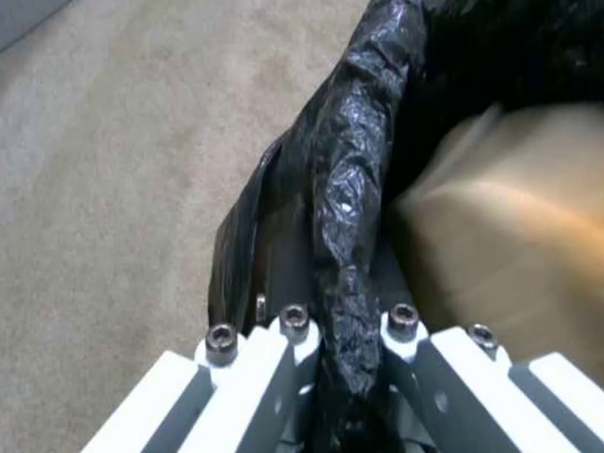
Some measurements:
If I drew a straight line from the spot at pixel (99,349) to the spot at pixel (225,436), how long would it be?
a: 31.1 inches b: 17.0 inches
b
i need the depth for the spot at pixel (277,269)
a: 2.3 inches b: 9.0 inches c: 4.5 inches
c
which is deeper the spot at pixel (225,436) or the spot at pixel (110,192)
a: the spot at pixel (225,436) b: the spot at pixel (110,192)
b
How much distance separates the camera from the spot at pixel (65,105)?
a: 11.1 inches b: 5.4 inches c: 22.9 inches
c
What is the distance between the spot at pixel (110,192) and the spot at pixel (65,105), measured point to point?
a: 6.3 inches b: 12.1 inches
a
How far does the spot at pixel (99,349) lie from the point of view of this shot?
a: 36.5 inches b: 16.8 inches
b
Work out how much farther the spot at pixel (60,36) lies from the camera than the spot at pixel (18,252) does.
a: 17.1 inches b: 7.8 inches c: 3.6 inches
b
